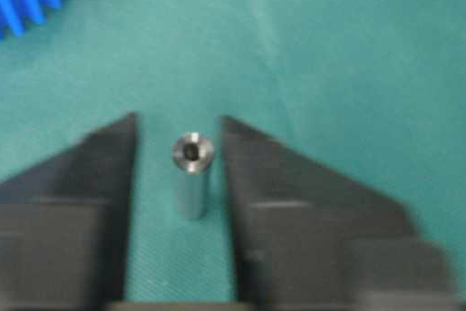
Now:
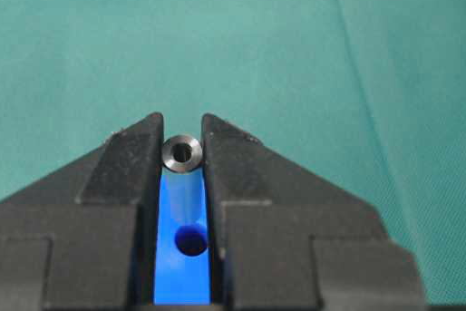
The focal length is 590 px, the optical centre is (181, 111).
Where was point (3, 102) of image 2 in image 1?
out of view
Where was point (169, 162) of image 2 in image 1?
moved
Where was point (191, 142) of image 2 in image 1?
moved
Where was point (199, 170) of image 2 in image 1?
moved
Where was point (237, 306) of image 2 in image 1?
on the gripper
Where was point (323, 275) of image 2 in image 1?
on the gripper
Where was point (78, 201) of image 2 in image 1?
on the gripper
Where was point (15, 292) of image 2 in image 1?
on the gripper
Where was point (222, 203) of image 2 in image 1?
on the gripper
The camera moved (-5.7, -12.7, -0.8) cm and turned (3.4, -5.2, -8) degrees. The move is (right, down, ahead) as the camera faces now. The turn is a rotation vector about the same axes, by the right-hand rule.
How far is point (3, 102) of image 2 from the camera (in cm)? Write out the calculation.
Match in image 1: out of view, so can't triangulate
Estimated depth ≈ 30.9 cm
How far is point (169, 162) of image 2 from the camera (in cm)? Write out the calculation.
Match in image 1: it moved, so can't triangulate
Estimated depth ≈ 14.3 cm
